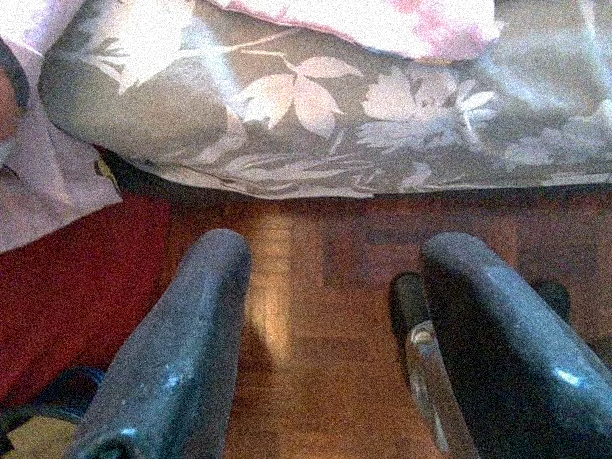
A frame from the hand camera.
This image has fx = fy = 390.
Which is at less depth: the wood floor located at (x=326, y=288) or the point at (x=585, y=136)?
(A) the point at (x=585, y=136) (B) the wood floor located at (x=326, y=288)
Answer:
A
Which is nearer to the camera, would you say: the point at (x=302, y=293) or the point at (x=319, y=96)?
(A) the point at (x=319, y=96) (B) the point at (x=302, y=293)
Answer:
A
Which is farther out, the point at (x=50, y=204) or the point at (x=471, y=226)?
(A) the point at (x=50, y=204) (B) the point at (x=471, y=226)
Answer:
B
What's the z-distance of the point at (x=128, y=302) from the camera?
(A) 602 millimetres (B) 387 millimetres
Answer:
A
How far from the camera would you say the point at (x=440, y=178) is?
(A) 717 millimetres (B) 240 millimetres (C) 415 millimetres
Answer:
C
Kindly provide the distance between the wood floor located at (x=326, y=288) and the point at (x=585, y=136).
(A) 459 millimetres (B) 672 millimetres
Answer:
A
